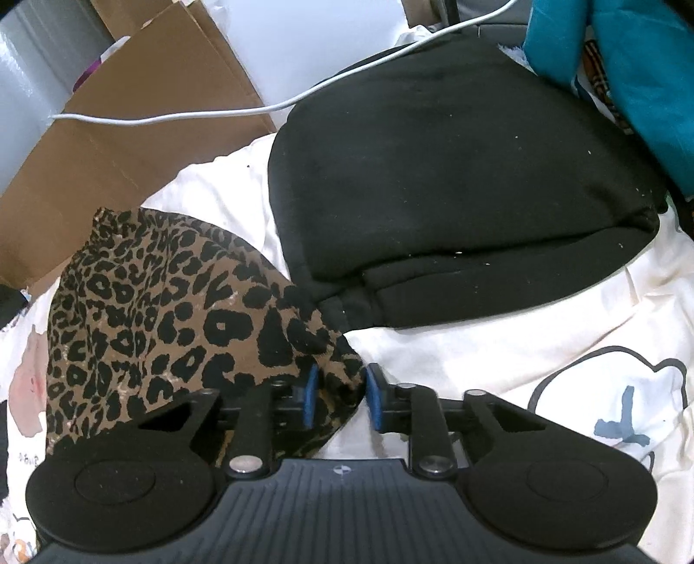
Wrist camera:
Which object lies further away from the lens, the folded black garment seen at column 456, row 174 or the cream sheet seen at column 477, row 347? The folded black garment is the more distant one.
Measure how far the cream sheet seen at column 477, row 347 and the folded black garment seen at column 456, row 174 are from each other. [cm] They're about 9.6 cm apart.
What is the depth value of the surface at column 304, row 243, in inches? It's roughly 7.3 in from the lens.
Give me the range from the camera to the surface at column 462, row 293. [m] 0.145 m or so.
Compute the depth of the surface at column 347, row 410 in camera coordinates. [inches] Depth: 5.6 in.
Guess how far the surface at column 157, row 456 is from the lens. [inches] Roughly 2.1 in from the viewpoint.
